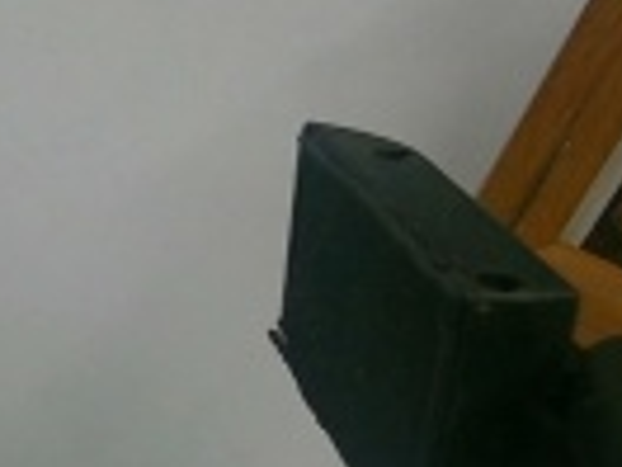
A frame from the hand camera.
[request] Camera distance of point (87, 148)? Give it in cm. A rough figure will do. Digits only.
[reply] 20
[request] Range to point (87, 153)? Give it in cm. A rough figure will do. Digits only.
[reply] 20
[request] Compute the depth of point (379, 115) in camera coordinates. Give it in cm. A rough figure will do. Digits only.
[reply] 23
